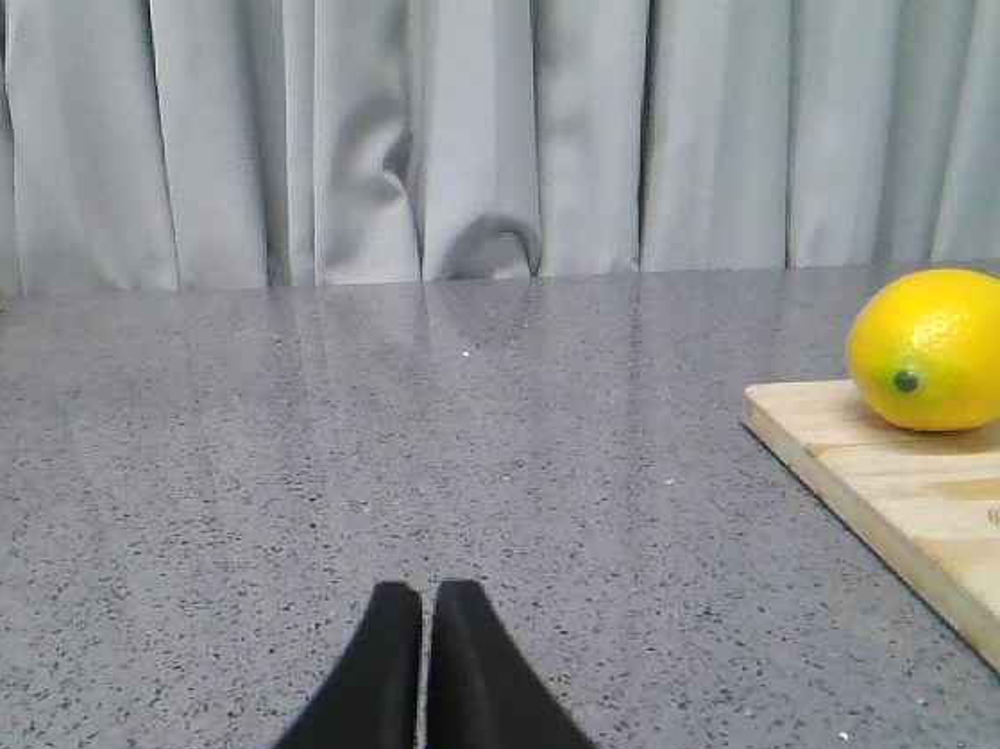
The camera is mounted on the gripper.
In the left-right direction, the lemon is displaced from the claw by one hundred eighty-seven millimetres to the right.
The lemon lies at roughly three hundred twenty-seven millimetres from the camera.
